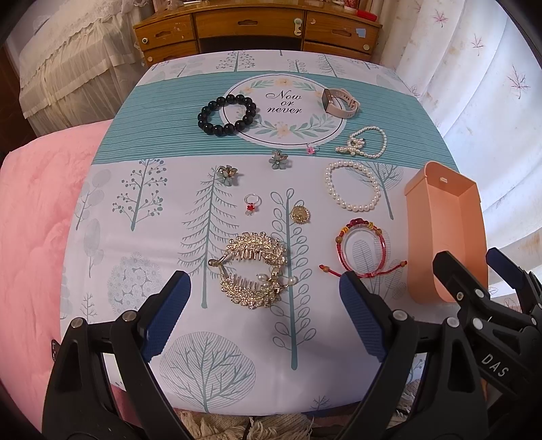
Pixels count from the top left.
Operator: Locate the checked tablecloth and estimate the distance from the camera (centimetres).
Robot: Not in frame
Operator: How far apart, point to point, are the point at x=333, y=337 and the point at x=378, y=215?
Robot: 14.1 cm
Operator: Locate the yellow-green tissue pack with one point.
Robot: No yellow-green tissue pack in view
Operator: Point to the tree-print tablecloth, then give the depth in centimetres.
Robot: x=135, y=237, 19.9 cm
